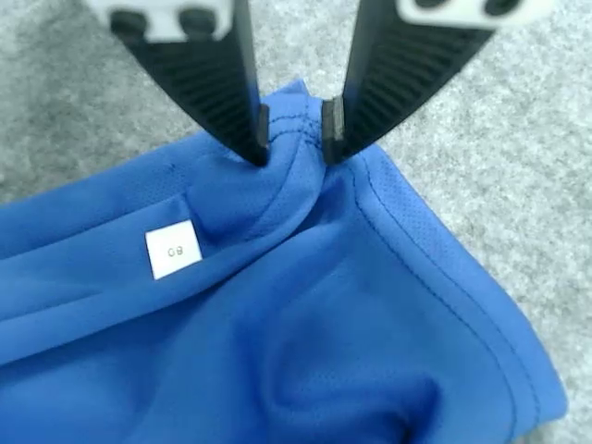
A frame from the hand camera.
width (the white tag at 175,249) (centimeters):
1.5
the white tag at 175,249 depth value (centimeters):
12.8
